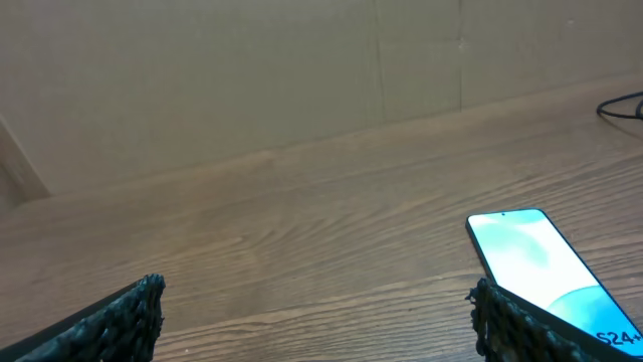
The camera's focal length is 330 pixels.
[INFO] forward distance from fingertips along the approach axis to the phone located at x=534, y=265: 146 millimeters
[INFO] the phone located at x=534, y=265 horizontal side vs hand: right
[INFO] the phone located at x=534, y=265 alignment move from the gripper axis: 182 millimeters right, then 114 millimeters down
